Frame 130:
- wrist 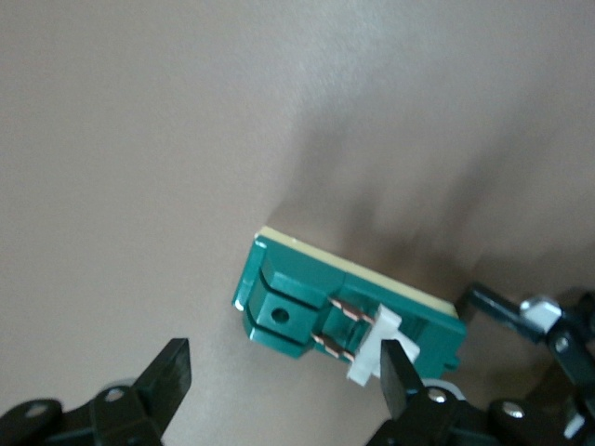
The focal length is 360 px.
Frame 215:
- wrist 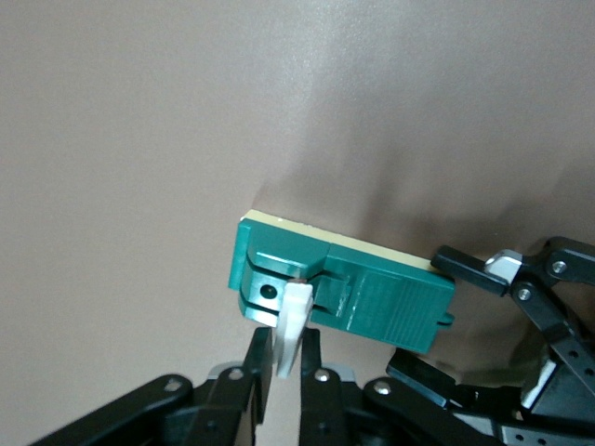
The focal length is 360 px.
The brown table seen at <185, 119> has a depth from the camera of 0.206 metres.
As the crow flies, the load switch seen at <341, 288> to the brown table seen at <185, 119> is 0.129 metres.
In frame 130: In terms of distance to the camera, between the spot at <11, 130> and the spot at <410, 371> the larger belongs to the spot at <11, 130>.
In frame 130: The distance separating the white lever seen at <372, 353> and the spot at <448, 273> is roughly 0.062 metres.
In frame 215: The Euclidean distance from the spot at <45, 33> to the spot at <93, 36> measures 0.031 metres.
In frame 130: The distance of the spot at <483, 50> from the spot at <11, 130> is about 0.268 metres.
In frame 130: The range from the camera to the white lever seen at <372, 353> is 0.173 metres.
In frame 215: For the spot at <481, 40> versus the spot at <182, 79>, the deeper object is the spot at <182, 79>.
